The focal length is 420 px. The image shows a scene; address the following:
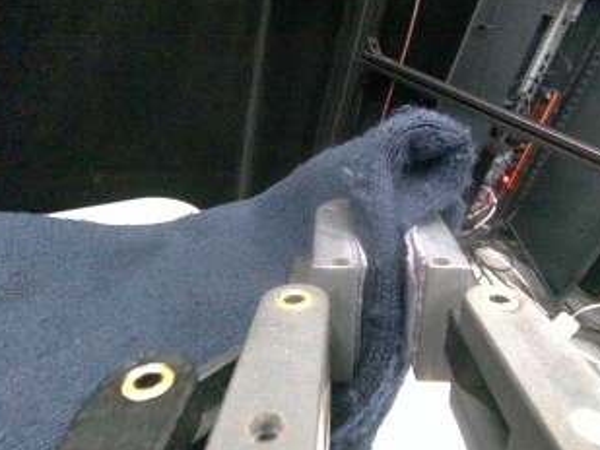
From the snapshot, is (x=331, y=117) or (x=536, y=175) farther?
(x=536, y=175)

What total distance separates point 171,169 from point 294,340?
1132 millimetres

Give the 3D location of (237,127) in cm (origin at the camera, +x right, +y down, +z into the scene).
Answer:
(-16.7, -27.0, 118.0)

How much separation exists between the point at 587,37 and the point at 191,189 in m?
1.457

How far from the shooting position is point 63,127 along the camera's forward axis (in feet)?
3.024

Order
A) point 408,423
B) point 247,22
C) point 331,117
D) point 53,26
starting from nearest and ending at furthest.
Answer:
point 408,423, point 53,26, point 247,22, point 331,117

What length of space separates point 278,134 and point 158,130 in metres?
0.361

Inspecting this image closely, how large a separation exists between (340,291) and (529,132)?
37.77 inches

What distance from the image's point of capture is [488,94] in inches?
46.03

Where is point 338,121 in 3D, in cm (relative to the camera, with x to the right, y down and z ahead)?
(12.0, -31.3, 126.5)

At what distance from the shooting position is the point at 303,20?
1.098 meters

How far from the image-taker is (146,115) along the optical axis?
3.320 ft

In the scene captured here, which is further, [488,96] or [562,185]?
[562,185]

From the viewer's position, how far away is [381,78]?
47.40 inches

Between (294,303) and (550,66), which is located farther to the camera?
(550,66)

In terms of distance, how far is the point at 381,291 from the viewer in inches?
3.43

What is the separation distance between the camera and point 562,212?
4.782 ft

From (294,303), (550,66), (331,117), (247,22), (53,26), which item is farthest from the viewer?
(550,66)

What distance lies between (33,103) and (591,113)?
1.613 meters

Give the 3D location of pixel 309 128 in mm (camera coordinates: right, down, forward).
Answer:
(34, -303, 1331)

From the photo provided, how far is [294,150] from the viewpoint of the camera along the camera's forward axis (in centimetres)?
134.8

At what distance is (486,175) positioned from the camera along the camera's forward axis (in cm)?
162.7

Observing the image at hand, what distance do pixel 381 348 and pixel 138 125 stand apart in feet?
3.401
